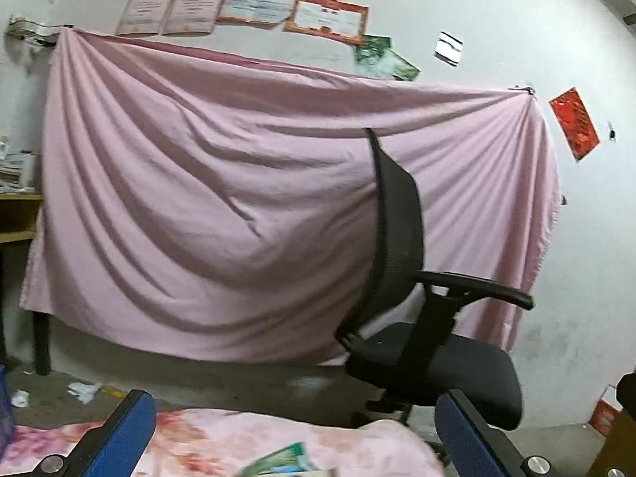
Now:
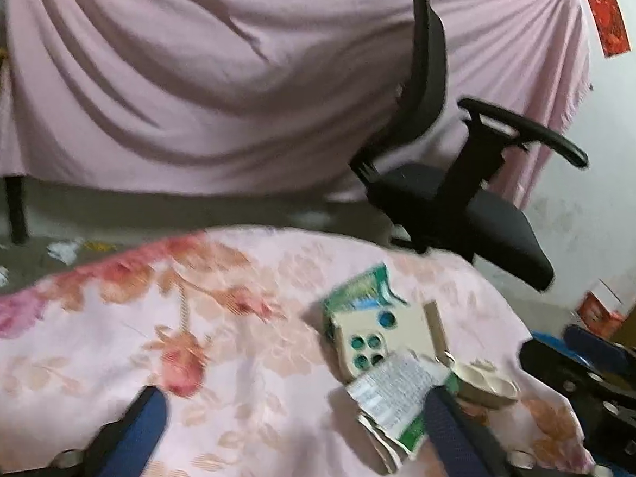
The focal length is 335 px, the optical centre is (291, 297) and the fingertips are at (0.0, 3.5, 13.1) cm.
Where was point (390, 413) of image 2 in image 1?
out of view
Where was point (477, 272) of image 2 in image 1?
[403, 436]
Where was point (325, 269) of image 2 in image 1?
[259, 444]
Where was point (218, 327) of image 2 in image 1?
out of view
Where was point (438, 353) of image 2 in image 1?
out of view
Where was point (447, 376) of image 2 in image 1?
out of view
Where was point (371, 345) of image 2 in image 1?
out of view
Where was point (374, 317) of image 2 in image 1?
out of view
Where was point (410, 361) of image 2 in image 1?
out of view
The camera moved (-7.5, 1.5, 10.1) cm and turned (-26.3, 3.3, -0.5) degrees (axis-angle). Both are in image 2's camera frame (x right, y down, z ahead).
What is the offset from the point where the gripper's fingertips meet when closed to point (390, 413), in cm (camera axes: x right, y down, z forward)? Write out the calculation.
Same point in image 1: out of view, so can't triangulate
Depth by eye ≈ 15.5 cm
Right of the camera ≈ 5.0 cm
Down from the camera ≈ 5.8 cm
From the fingertips = (right, down, depth) - fingertips = (5.0, 5.8, 15.5) - (0.0, 3.5, 13.1) = (5.0, 2.3, 2.4) cm
Between the fingers? no
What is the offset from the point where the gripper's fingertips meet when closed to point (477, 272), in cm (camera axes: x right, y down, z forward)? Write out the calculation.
Same point in image 1: (403, 436)
Lens distortion: too large to triangulate
Depth by eye ≈ 28.7 cm
Right of the camera ≈ 17.9 cm
Down from the camera ≈ -2.4 cm
From the fingertips = (right, down, depth) - fingertips = (17.9, -2.4, 28.7) - (0.0, 3.5, 13.1) = (17.9, -5.9, 15.6) cm
Between the fingers? no
